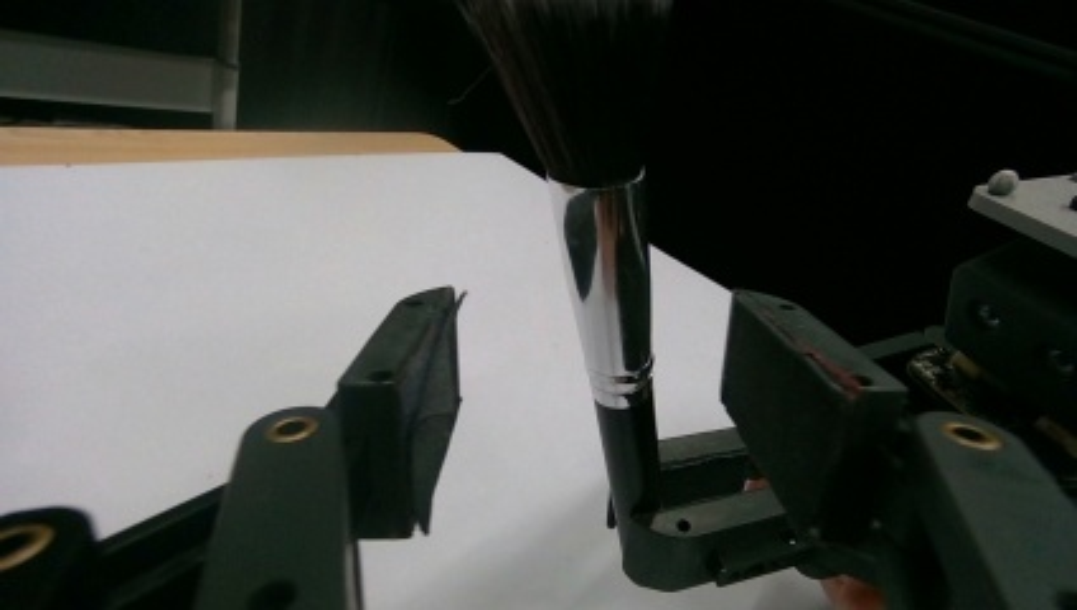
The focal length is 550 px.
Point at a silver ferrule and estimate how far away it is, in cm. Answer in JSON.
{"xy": [600, 217], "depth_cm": 8.2}
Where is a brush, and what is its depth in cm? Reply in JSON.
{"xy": [572, 49], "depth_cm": 6.9}
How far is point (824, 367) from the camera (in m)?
0.07
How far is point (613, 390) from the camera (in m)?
0.10
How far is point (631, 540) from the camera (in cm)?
12.9
